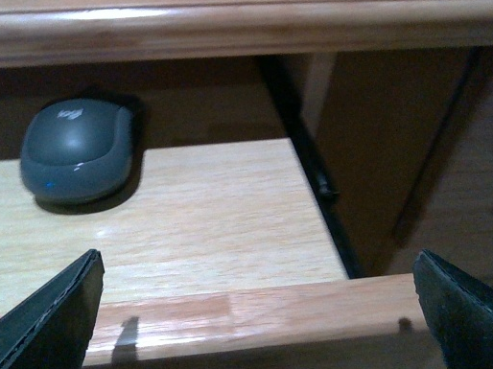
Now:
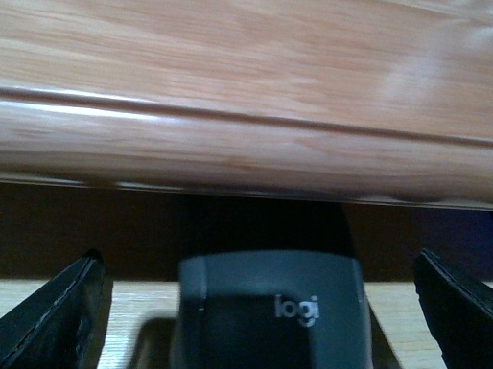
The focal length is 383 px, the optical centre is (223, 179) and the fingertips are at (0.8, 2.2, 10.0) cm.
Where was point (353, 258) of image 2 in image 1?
[123, 107]
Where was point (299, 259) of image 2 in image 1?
[82, 100]
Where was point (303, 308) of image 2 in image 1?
[73, 112]
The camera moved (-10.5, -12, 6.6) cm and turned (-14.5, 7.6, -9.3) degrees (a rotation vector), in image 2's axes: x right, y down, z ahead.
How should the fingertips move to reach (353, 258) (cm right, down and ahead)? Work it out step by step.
In image 1: (123, 107)
Lens distortion: small
Without the rotation = (123, 107) rotated by (14.5, -7.6, 9.3) degrees = (78, -29)
Shift in y = -29 - 258 = -287 px
Pixels from centre = -29 - 179 = -208 px
Depth = (focal length * move down - pixels from centre * move ahead) / shift = (383 * (-12) - (-208) * 6.6) / (-287) = (-4596 - (-1372.8)) / (-287) = -3223.2 / (-287) = 11.2 cm
Right of the camera = (x - centre x) * depth / focal length = (353 - 223) * 11.2 / 383 = 3.8 cm
Down from the camera = (y - centre y) * depth / focal length = (258 - 179) * 11.2 / 383 = 2.3 cm
Offset = (right, down, depth) - fingertips = (3.8, 2.3, 11.2) - (0.8, 2.2, 10.0) = (3.0, 0.1, 1.2) cm
If I closed now, would that point be between the fingertips? maybe
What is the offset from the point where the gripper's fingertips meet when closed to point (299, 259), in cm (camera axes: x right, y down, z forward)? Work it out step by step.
In image 1: (82, 100)
Lens distortion: small
Without the rotation = (82, 100) rotated by (14.5, -7.6, 9.3) degrees = (29, -49)
Shift in y = -49 - 259 = -308 px
Pixels from centre = -49 - 179 = -228 px
Depth = (focal length * move down - pixels from centre * move ahead) / shift = (383 * (-12) - (-228) * 6.6) / (-308) = (-4596 - (-1504.8)) / (-308) = -3091.2 / (-308) = 10.0 cm
Right of the camera = (x - centre x) * depth / focal length = (299 - 223) * 10.0 / 383 = 2.0 cm
Down from the camera = (y - centre y) * depth / focal length = (259 - 179) * 10.0 / 383 = 2.1 cm
Offset = (right, down, depth) - fingertips = (2.0, 2.1, 10.0) - (0.8, 2.2, 10.0) = (1.2, -0.1, 0.0) cm
If I closed now, would that point be between the fingertips? yes
